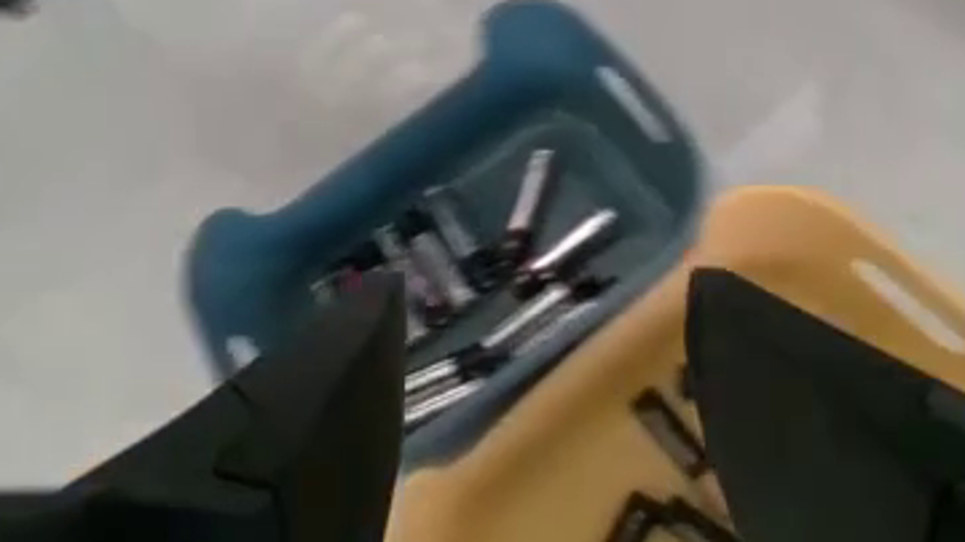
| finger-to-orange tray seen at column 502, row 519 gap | 7 in |
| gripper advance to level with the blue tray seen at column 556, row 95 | 8 in |
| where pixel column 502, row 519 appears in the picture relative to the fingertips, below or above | Below |
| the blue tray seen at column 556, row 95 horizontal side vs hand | Right |
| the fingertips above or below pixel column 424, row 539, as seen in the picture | Above |
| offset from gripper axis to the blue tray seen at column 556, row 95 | Right 1 in, then down 1 in |
